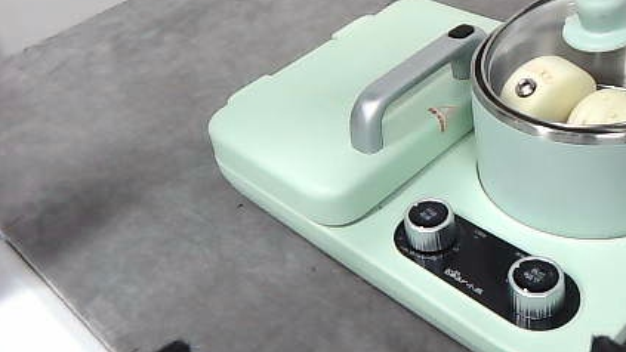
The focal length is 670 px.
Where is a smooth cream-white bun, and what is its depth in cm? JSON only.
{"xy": [546, 86], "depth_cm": 44.3}
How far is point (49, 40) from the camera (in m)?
0.877
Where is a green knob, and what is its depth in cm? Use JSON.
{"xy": [603, 9], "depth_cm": 38.4}
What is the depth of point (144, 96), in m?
0.741
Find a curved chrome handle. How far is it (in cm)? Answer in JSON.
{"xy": [401, 89], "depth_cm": 47.0}
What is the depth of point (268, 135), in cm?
50.9
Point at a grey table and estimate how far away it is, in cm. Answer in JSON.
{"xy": [154, 114], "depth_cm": 71.3}
